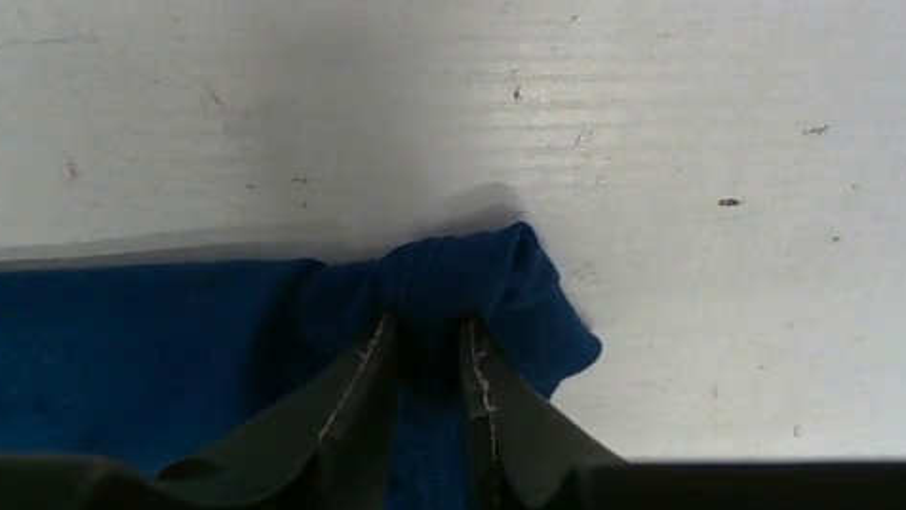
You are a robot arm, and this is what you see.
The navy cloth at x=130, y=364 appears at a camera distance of 0.153 meters.
